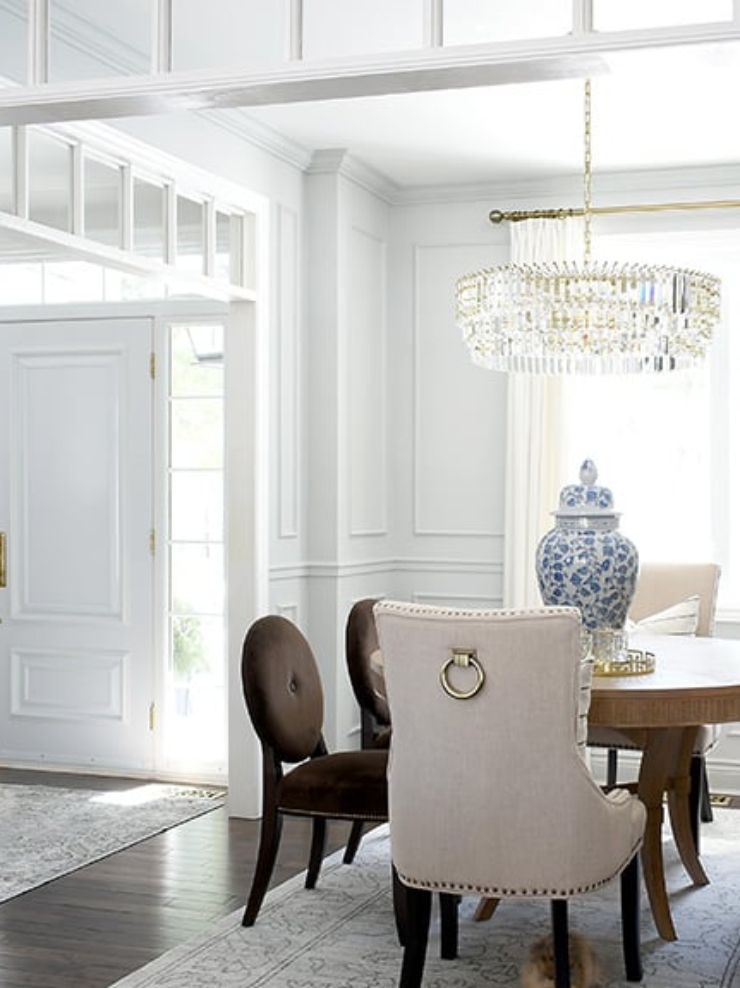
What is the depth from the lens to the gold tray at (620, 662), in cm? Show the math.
Edges: (592, 663), (655, 662)
True size across the view ≈ 18.3 cm
Apparent size = √((655 - 592)² + (663 - 662)²) = 63 px
Focal length ≈ 1300 px
Distance = focal length · true size / apparent size = 1300 · 18.3 / 63 = 377.6 cm
